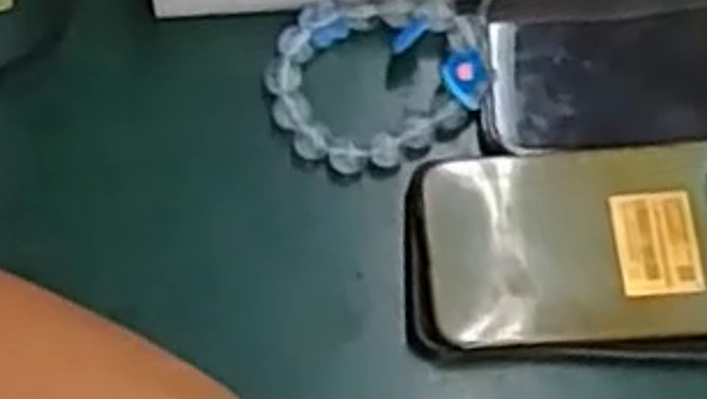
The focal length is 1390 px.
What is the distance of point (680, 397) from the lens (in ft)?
1.762

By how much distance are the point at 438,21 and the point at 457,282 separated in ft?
0.363

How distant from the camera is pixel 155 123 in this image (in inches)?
22.42

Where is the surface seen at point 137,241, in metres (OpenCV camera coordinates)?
(-0.087, 0.017, 0.554)

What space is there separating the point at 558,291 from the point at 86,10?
0.227 meters

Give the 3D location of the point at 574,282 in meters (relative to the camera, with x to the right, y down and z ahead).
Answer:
(0.083, 0.031, 0.528)

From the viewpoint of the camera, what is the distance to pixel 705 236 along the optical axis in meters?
0.539

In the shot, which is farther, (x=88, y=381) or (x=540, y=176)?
(x=540, y=176)

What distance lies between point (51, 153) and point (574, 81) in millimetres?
215

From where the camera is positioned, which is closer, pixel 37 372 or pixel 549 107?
pixel 37 372

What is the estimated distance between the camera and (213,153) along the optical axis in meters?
0.566

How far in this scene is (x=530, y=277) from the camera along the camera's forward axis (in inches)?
20.77

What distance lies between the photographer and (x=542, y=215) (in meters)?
0.537

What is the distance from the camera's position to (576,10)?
1.947ft

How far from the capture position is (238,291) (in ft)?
1.792

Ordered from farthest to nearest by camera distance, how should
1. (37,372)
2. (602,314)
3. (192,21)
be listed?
(192,21) > (602,314) > (37,372)

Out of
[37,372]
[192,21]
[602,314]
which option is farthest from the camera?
[192,21]

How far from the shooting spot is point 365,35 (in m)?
0.576

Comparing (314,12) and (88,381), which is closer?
(88,381)

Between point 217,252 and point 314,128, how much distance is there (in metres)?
0.063

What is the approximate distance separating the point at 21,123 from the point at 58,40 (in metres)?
0.039

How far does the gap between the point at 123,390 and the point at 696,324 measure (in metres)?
0.216

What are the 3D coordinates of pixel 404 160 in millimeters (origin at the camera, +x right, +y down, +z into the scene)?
(20, -16, 559)
